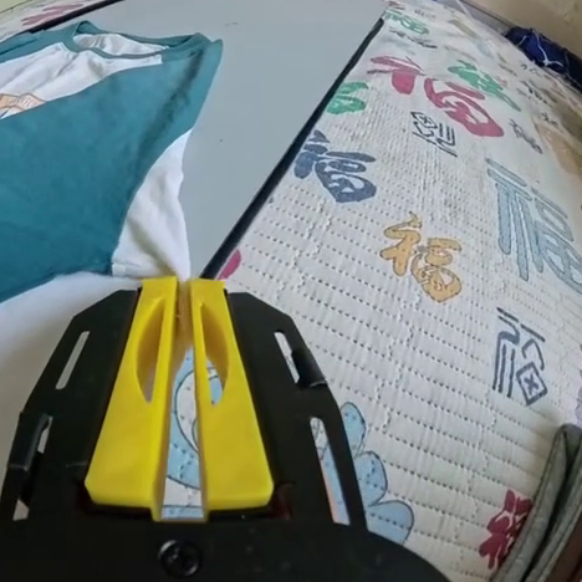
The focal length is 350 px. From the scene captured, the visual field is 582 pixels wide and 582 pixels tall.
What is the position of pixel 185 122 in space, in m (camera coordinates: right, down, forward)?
(-0.117, -0.206, 0.385)

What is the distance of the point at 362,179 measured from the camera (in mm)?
445

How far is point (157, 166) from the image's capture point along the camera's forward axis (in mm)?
328

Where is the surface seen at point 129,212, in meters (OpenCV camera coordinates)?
(-0.144, -0.074, 0.292)

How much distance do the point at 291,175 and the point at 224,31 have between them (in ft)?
1.665

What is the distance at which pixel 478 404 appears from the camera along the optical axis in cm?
31.9

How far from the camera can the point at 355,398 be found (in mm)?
292

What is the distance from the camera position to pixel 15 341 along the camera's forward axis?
21.8cm

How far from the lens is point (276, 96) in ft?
1.638

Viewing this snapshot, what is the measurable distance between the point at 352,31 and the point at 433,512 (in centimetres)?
105.0

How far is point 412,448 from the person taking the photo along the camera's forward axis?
28.1 cm

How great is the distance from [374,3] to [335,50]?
92.4cm

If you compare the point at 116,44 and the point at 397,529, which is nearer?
the point at 397,529

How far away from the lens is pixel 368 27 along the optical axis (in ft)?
2.958

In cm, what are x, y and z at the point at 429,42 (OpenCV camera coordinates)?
(54.1, -83.2, 103.7)

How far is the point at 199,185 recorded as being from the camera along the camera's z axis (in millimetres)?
354

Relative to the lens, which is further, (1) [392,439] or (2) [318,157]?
(2) [318,157]

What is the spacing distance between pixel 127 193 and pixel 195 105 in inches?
7.37

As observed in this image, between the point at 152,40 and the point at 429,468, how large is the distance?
0.779 metres

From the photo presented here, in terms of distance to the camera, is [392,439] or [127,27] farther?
[127,27]

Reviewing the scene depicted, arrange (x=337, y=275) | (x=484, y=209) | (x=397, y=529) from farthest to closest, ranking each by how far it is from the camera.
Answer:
1. (x=484, y=209)
2. (x=337, y=275)
3. (x=397, y=529)

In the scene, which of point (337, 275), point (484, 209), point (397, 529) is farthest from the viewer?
point (484, 209)

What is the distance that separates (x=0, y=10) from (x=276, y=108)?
13.285ft
